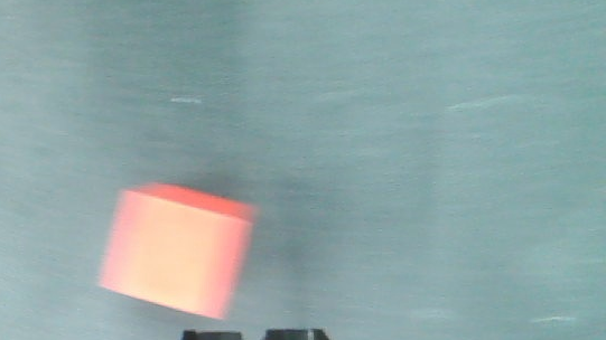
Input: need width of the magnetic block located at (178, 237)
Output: approx. 5.2 centimetres
